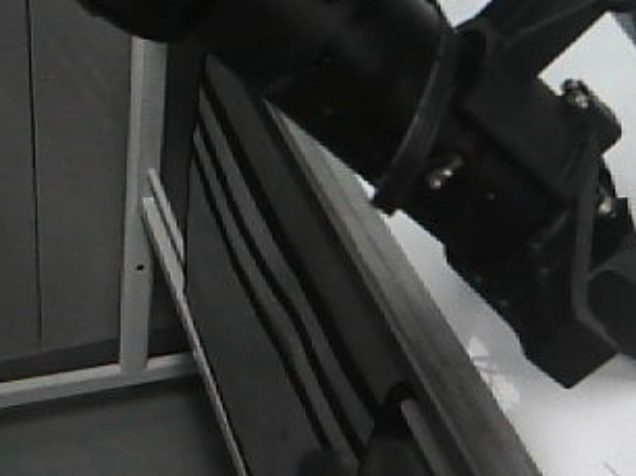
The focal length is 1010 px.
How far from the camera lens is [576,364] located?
1.033 feet

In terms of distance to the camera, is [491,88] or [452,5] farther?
[452,5]

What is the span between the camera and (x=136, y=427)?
148.5 centimetres

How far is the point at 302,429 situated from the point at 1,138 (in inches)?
21.49

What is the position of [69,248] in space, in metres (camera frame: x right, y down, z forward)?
(-0.296, 0.013, 1.235)

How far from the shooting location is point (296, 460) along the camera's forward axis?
2.479 ft

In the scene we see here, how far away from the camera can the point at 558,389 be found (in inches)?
16.02

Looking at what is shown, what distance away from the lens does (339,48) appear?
299 mm

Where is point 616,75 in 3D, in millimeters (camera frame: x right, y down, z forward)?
(137, -74, 462)

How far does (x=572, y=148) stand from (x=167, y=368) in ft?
3.769

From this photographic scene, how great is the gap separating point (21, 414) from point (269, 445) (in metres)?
0.778

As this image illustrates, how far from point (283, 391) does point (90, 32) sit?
462 mm

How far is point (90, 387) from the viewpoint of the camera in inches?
54.83

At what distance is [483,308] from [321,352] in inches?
9.83

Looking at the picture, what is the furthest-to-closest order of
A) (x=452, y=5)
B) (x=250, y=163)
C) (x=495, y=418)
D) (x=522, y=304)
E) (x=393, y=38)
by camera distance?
(x=250, y=163)
(x=452, y=5)
(x=495, y=418)
(x=522, y=304)
(x=393, y=38)

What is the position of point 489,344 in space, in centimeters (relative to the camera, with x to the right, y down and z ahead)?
(7.4, 4.6, 43.6)

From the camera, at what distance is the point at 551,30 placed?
0.312 meters

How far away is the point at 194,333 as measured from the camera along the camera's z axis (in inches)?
39.69

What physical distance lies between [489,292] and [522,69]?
73mm

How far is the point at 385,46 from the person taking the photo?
0.982ft

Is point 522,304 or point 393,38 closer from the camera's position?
point 393,38

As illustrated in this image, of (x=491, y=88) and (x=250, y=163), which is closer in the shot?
(x=491, y=88)

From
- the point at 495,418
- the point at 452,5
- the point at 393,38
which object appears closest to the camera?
the point at 393,38
